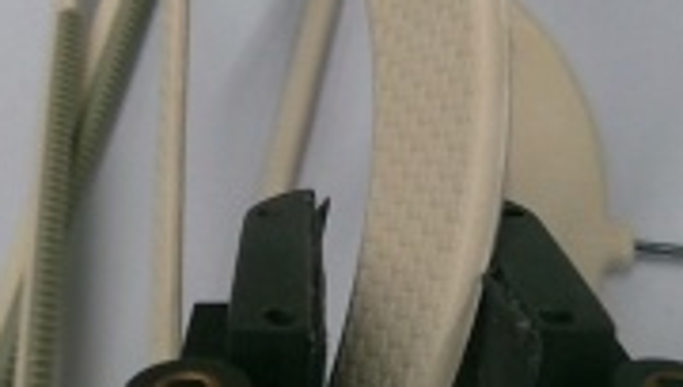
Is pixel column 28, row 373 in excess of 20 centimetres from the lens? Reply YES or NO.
NO

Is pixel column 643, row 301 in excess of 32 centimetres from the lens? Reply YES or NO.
NO

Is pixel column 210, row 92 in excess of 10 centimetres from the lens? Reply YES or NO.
YES

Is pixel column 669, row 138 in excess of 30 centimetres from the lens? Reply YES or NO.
NO

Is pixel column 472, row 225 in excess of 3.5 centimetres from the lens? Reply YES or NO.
YES

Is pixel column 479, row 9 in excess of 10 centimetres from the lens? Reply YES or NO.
NO

